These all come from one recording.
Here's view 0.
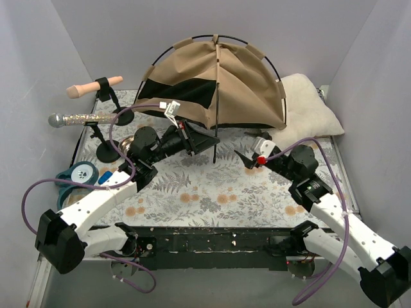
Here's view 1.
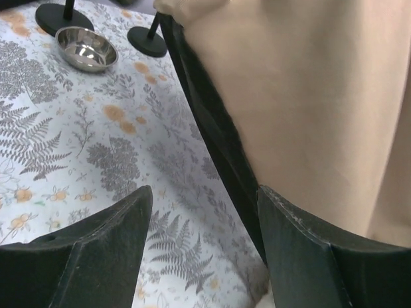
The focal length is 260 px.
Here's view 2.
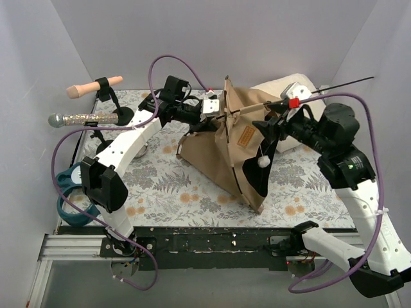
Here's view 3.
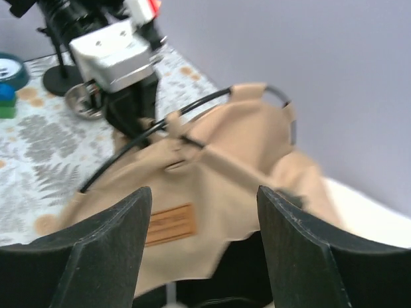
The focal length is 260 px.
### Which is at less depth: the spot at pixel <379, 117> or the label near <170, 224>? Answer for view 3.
The label near <170, 224>.

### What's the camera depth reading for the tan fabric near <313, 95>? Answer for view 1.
208 mm.

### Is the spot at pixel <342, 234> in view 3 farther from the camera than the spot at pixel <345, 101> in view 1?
No.

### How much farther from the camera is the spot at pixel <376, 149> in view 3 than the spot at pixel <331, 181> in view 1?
344 mm.

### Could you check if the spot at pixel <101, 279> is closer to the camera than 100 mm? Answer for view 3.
Yes.

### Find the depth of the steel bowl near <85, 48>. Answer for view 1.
562 mm.

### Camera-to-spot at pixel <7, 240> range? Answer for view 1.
307 mm.

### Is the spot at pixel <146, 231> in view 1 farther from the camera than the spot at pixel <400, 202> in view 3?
No.

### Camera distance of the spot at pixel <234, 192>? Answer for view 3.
234 mm.

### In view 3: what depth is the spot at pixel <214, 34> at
757 mm.

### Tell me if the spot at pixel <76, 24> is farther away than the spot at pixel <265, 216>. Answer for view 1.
Yes.

